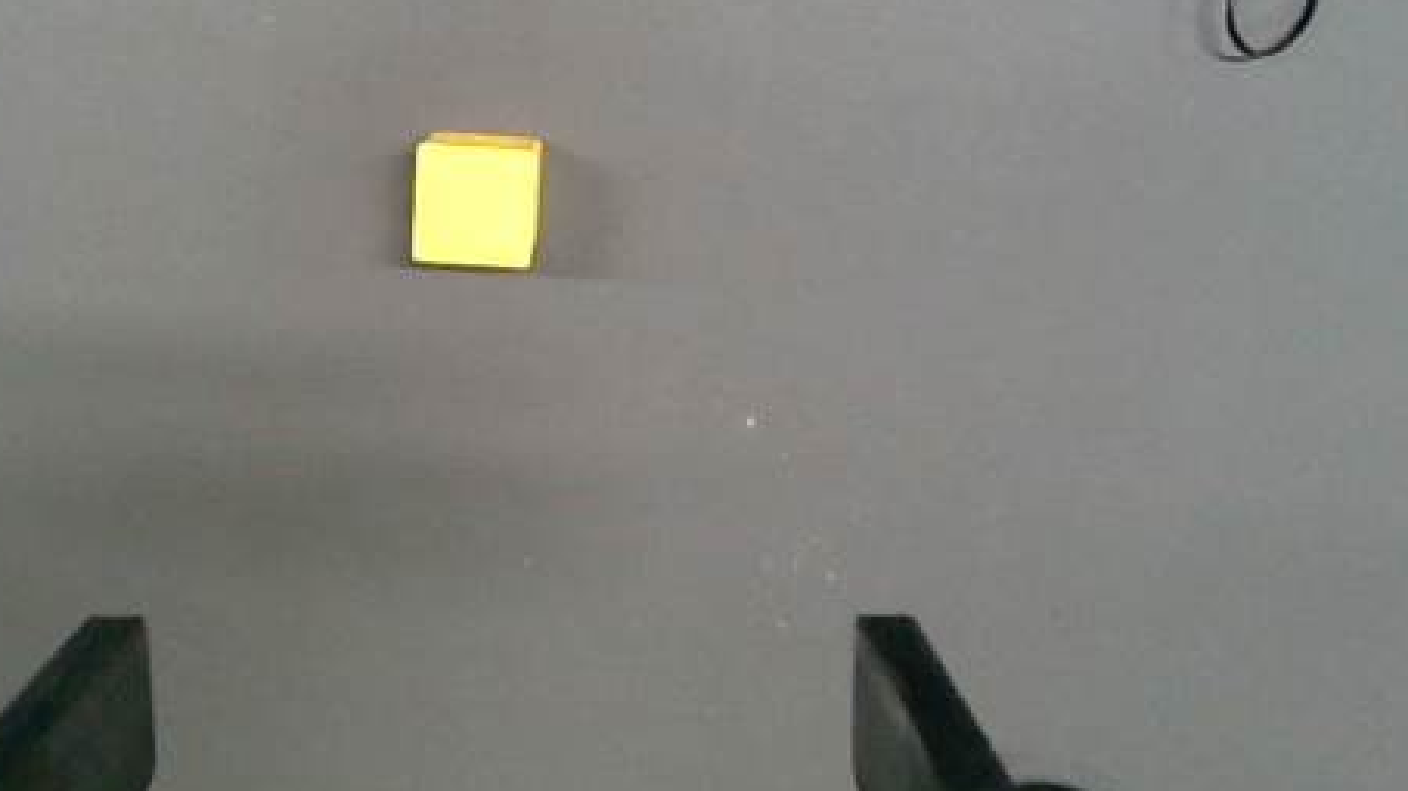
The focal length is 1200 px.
### How far back from the lens is the block?
A: 27.8 cm
B: 49.6 cm
C: 88.7 cm
B

### would the block be more than 3 cm across
A: No
B: Yes
B

